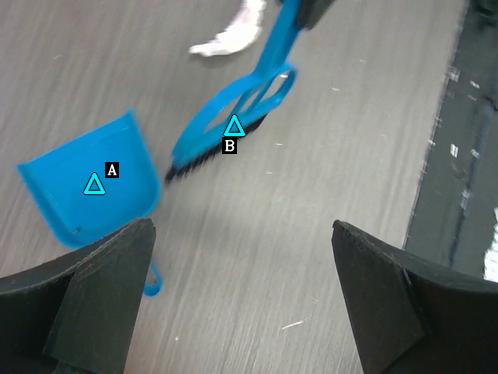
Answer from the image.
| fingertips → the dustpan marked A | 239 millimetres |
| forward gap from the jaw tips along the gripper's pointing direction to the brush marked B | 77 millimetres |
